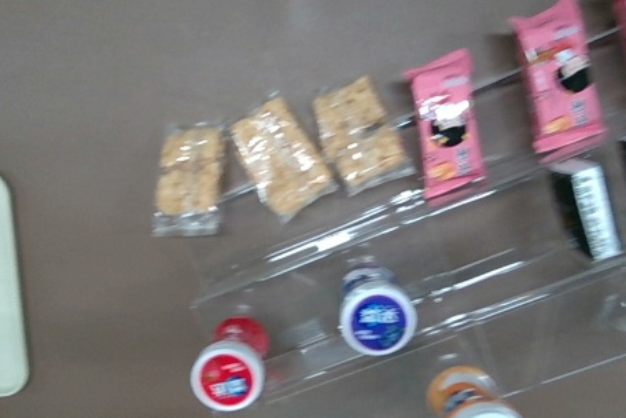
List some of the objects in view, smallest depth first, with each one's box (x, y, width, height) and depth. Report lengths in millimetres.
white bottle red cap: [191, 316, 78, 95], 419 mm
pink snack bag: [404, 50, 82, 149], 464 mm
cracker packet: [313, 77, 102, 118], 499 mm
cracker packet: [229, 96, 109, 127], 511 mm
cracker packet: [152, 125, 73, 111], 519 mm

